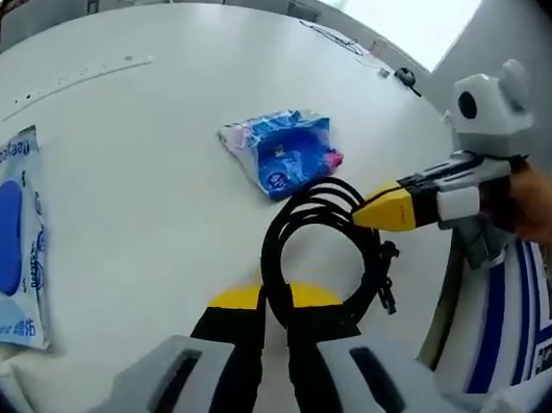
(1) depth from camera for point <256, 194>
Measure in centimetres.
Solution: 20.9 centimetres
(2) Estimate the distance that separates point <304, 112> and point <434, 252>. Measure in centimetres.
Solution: 29.5 centimetres
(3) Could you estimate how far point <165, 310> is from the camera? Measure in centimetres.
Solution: 12.9 centimetres
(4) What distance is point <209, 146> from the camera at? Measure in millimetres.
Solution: 218 millimetres
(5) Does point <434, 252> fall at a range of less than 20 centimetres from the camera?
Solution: no
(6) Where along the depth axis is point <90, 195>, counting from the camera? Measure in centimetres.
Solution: 14.0 centimetres
